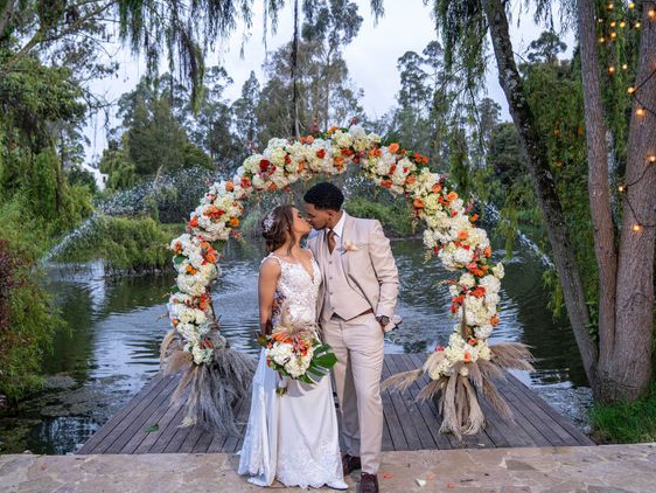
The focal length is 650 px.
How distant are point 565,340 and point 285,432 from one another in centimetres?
799

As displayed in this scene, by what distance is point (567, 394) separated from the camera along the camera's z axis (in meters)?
8.15

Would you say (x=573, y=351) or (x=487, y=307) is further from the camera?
(x=573, y=351)

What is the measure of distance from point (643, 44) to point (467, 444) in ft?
13.1

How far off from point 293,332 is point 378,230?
82cm

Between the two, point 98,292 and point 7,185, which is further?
point 98,292

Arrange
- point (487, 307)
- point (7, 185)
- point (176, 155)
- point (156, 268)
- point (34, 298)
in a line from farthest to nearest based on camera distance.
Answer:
point (176, 155) → point (156, 268) → point (7, 185) → point (34, 298) → point (487, 307)

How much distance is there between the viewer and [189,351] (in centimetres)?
545

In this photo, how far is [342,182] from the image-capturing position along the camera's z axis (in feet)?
97.6

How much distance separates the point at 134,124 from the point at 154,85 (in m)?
37.9

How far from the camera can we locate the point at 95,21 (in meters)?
12.6

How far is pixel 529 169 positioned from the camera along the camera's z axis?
6.91 meters

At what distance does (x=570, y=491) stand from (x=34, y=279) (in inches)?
302

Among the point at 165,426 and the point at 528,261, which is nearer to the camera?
the point at 165,426

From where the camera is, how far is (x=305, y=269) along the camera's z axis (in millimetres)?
4041

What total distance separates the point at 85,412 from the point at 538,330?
7.62 m

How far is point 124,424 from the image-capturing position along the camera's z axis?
5.53 metres

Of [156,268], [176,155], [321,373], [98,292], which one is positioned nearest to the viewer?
[321,373]

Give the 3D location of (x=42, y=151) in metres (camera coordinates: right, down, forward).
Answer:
(-5.55, -1.85, 12.56)

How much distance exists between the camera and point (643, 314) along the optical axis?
605 cm

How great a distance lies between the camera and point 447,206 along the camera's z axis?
519 centimetres

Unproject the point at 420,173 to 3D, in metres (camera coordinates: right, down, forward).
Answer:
(0.74, -0.58, 5.16)

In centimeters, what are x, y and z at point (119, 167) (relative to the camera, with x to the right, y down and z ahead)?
(-1356, -513, 4207)
